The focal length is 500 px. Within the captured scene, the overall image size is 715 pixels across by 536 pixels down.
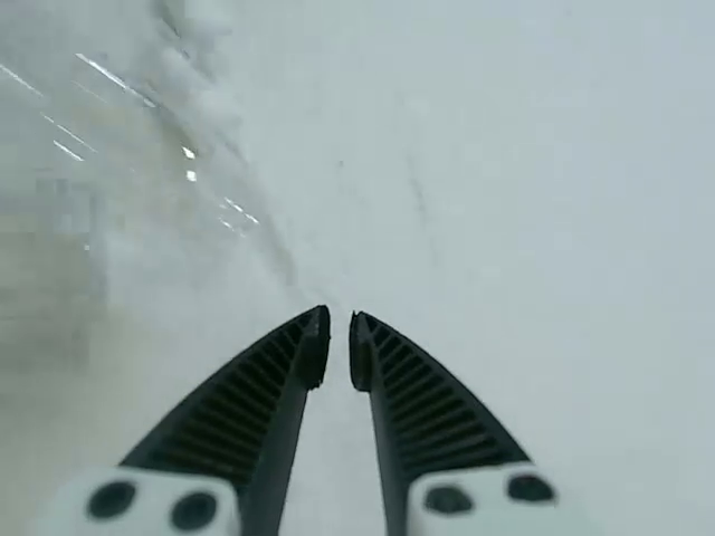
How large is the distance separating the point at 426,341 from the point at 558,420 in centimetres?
8.2

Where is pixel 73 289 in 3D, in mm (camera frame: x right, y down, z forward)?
(-113, 8, 194)

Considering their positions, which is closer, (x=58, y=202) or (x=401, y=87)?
(x=58, y=202)

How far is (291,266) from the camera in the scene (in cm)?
23.0

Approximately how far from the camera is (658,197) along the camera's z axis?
34.3 cm

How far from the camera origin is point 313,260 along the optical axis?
23.4 cm

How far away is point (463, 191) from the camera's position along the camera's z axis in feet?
0.925

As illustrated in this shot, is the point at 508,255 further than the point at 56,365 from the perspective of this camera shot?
Yes

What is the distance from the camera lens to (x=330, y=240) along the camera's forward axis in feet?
0.792

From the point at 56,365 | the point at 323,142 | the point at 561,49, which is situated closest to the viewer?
the point at 56,365

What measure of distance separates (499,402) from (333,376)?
8.8 centimetres

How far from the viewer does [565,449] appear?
10.06 inches

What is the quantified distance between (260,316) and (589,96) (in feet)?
0.901

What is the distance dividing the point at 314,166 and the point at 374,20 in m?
0.107

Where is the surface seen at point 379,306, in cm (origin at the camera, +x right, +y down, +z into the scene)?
(0.6, 1.8, 24.1)

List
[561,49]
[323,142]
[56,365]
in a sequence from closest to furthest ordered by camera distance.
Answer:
[56,365], [323,142], [561,49]

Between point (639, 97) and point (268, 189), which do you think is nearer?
point (268, 189)

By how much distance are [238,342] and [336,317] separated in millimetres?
46

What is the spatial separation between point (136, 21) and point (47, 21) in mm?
37

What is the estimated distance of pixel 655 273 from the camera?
1.042ft

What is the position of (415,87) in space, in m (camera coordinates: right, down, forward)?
(0.027, -0.104, 0.290)

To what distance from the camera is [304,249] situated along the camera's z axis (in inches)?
9.23

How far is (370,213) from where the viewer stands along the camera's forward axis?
10.02 inches
